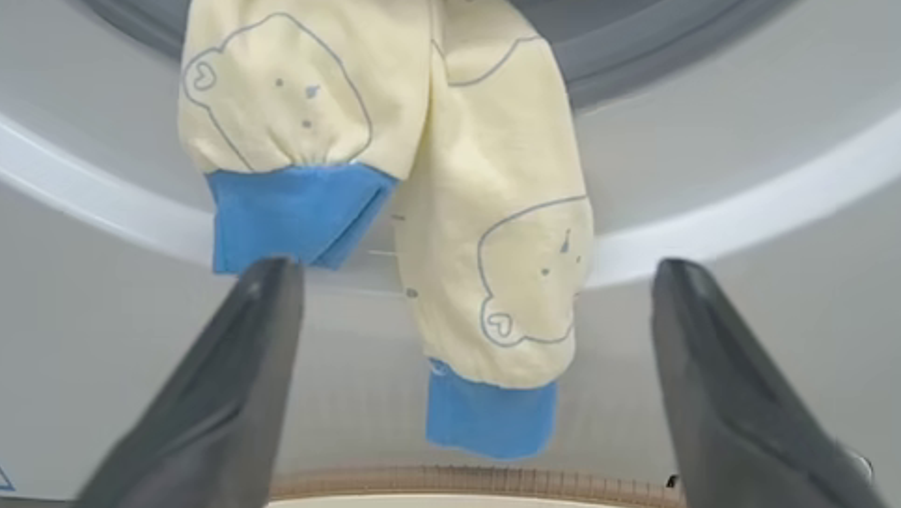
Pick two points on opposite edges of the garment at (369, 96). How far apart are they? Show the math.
Physical size ≈ 13.8 cm
Edge pixels: (184, 63), (573, 134)
Size in pixels = √((573 − 184)² + (134 − 63)²) = 395 px
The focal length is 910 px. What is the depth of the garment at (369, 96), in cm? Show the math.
Depth = focal length × physical size / size in pixels = 910 × 13.8 / 395 = 31.8 cm
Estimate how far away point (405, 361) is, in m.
0.414
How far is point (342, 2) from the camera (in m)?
0.323
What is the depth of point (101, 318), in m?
0.406
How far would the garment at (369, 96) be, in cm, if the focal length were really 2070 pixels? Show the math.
Depth = focal length × physical size / size in pixels = 2070 × 13.8 / 395 = 72.3 cm
